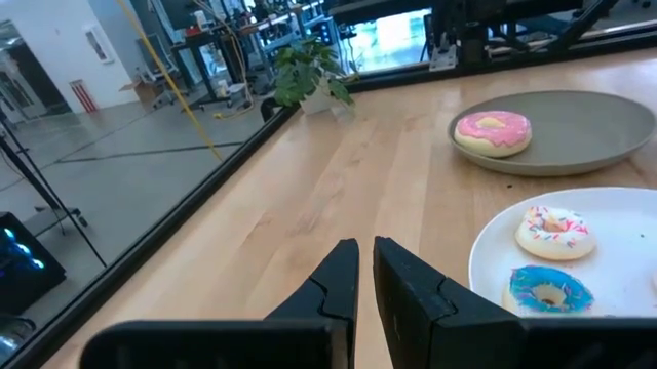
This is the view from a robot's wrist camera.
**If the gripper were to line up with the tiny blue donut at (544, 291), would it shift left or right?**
Confirmed: right.

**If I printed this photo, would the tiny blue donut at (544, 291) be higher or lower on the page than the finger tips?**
In the photo, the tiny blue donut at (544, 291) appears lower than the finger tips.

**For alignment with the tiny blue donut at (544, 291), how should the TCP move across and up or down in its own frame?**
It's 12.9 centimeters to the right and 8.2 centimeters down in the gripper's frame.

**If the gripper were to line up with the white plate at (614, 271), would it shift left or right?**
Confirmed: right.

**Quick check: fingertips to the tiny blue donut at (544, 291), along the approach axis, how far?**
Approx. 8.3 centimeters.

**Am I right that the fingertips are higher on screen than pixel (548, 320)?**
Yes.

